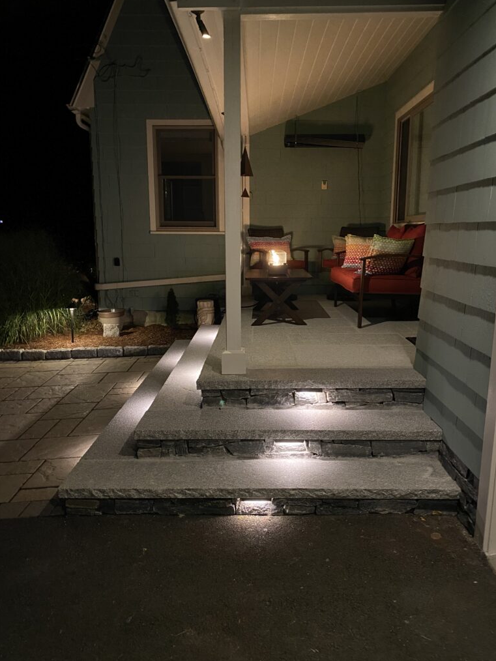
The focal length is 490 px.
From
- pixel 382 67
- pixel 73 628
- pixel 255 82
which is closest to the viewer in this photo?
pixel 73 628

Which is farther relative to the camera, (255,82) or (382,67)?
(382,67)

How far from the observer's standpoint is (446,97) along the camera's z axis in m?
2.84

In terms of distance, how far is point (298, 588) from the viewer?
2.11 metres

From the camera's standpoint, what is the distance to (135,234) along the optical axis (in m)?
6.98

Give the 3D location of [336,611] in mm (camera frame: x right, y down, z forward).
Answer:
(356, 1130, 1980)

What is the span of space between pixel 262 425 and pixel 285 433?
150 millimetres

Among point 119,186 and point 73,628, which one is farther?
point 119,186

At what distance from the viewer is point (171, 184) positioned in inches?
283

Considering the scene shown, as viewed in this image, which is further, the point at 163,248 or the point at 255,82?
the point at 163,248

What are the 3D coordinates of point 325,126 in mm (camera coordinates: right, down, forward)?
(1082, -2840, 6867)

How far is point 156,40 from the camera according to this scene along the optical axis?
6559mm

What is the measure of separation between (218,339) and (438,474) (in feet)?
7.69

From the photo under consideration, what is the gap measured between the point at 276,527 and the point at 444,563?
0.81 meters

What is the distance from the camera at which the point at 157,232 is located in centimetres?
697

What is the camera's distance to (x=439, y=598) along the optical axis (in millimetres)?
2048

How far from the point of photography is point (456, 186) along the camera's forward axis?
8.87 ft

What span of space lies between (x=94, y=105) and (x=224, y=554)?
6368mm

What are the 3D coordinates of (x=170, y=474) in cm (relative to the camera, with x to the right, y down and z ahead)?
(-44, 82, 282)

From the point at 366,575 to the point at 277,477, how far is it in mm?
724

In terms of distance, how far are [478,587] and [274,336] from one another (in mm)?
2823

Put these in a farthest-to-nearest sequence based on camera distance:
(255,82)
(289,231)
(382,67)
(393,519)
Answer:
1. (289,231)
2. (382,67)
3. (255,82)
4. (393,519)

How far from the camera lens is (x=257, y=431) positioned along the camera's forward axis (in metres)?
2.95
